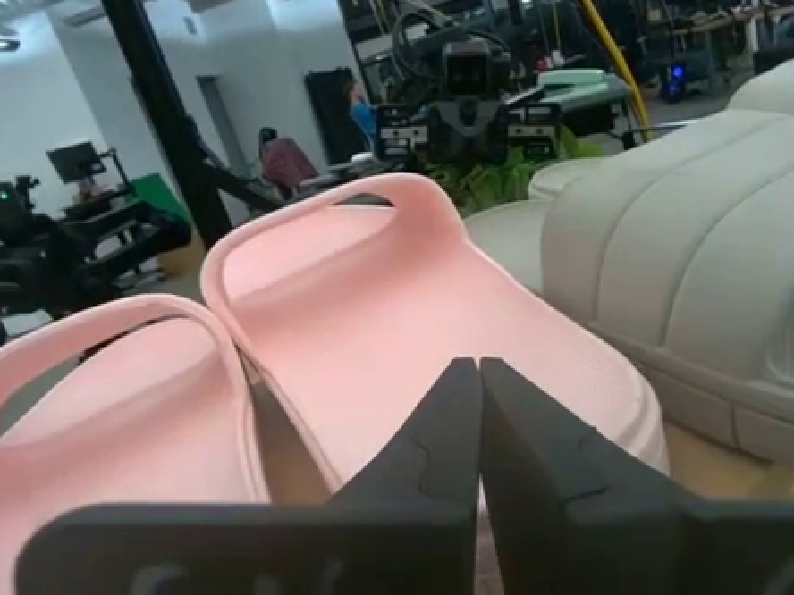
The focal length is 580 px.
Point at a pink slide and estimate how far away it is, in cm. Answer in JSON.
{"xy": [354, 292], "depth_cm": 21.4}
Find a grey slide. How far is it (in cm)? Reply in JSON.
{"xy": [780, 263], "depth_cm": 12.3}
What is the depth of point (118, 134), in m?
4.13
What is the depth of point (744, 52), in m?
3.60
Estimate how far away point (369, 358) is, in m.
0.18
